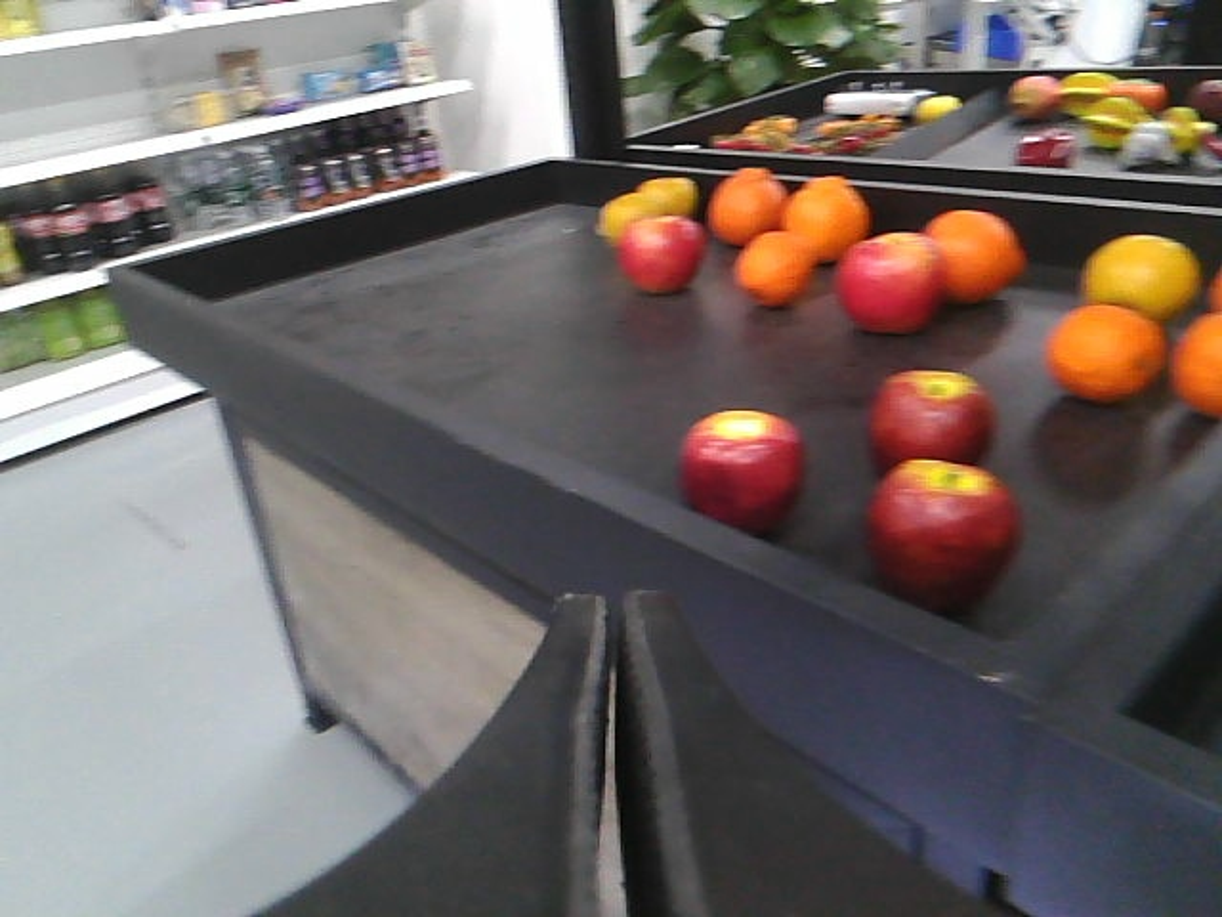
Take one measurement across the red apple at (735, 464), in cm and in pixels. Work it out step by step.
True size: about 7.8 cm
Opposite edges: (682, 447), (801, 487)
Apparent size = sqrt((801 - 682)^2 + (487 - 447)^2) = 126 px
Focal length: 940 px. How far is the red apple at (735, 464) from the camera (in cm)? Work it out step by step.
Depth = focal length * true size / apparent size = 940 * 7.8 / 126 = 58.2 cm
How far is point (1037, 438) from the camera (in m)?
0.69
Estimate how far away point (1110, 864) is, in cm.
34.8
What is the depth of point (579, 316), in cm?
104.4
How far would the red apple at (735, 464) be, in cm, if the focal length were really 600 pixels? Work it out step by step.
Depth = focal length * true size / apparent size = 600 * 7.8 / 126 = 37.1 cm
